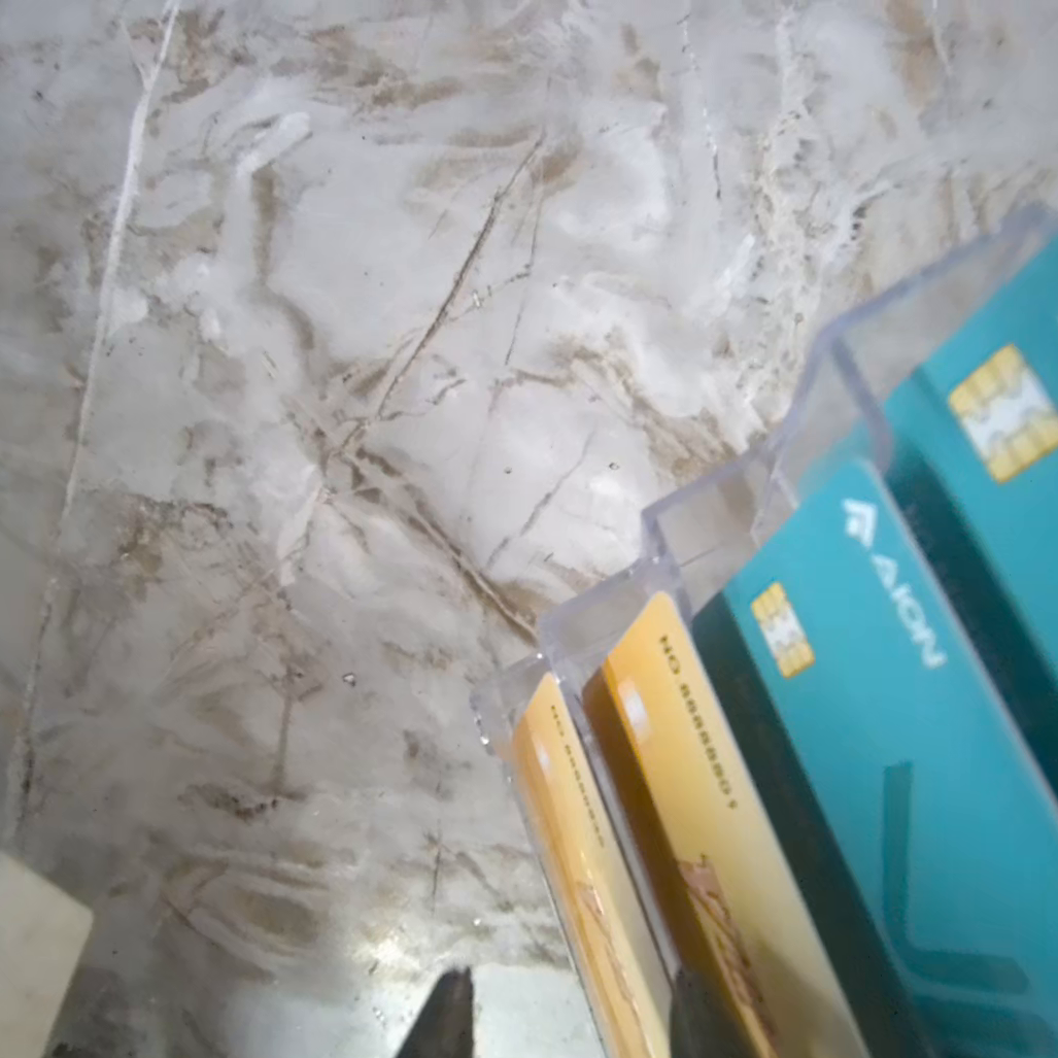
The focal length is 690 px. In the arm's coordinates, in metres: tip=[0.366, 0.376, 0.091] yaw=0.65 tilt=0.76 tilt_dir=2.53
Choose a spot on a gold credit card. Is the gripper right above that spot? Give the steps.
Gold credit card: at (719, 873)
Spot straight below the gripper: (648, 923)
Gap right in the picture: about 0.021 m
Gap up in the picture: about 0.016 m
Picture right, in the arm's axes = (cos(yaw), sin(yaw)) = (cos(0.65), sin(0.65)) = (0.796, 0.605)
Picture up, in the arm's axes = (-sin(yaw), cos(yaw)) = (-0.605, 0.796)
Move = gap right * picture right + gap up * picture up = 0.021 * (0.796, 0.605) + 0.016 * (-0.605, 0.796) = (0.007, 0.025) m
Target = tip + move = (0.366, 0.376) + (0.007, 0.025) = (0.373, 0.401) m
Distance to move = sqrt(0.007^2 + 0.025^2) = 0.026 m
Lined up (within 0.02 m)? 0.026 >= 0.02, so no
